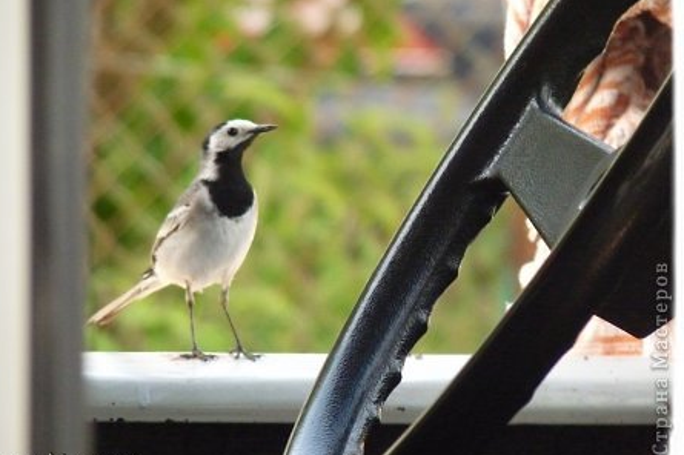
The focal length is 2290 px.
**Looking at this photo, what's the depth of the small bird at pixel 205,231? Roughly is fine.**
Depth: 122 cm.

